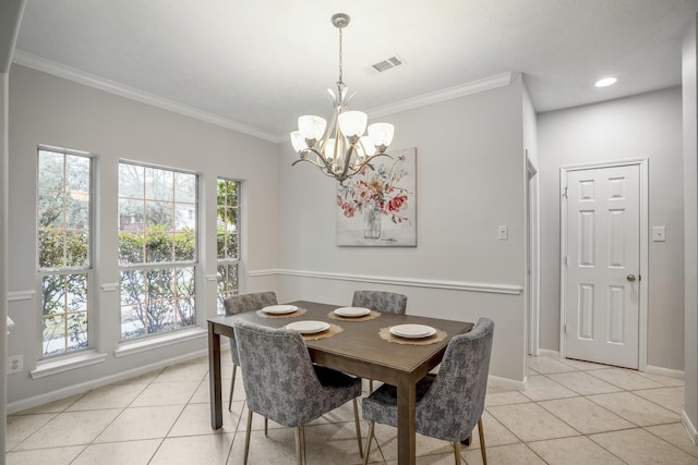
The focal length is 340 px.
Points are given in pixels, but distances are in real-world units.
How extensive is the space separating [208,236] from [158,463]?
2.26 meters

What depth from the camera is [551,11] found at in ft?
6.72

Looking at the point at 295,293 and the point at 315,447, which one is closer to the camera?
the point at 315,447

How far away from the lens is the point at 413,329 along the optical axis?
194cm

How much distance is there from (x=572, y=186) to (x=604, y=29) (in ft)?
5.50

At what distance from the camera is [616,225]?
331cm

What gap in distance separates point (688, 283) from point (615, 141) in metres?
1.72

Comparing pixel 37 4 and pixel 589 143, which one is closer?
pixel 37 4

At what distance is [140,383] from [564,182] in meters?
4.52

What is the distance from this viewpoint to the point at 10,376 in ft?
8.08

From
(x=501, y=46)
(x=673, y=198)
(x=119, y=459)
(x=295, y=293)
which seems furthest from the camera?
(x=295, y=293)

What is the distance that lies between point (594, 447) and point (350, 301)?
2367mm

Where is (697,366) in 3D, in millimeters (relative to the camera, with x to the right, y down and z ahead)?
(2110, 812, 2061)

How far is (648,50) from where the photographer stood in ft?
8.13

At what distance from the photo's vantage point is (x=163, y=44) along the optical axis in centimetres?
237

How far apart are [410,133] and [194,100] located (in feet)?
7.08

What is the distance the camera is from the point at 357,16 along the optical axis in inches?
81.8

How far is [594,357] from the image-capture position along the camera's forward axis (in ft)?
11.2

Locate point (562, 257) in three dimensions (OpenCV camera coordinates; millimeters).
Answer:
(2236, 263, 3568)

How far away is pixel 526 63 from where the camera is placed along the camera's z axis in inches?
105

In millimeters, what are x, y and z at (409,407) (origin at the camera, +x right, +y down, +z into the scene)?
(257, 745, 1444)

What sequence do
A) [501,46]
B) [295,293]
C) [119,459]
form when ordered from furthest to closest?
[295,293] → [501,46] → [119,459]

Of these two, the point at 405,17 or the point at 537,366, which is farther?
the point at 537,366
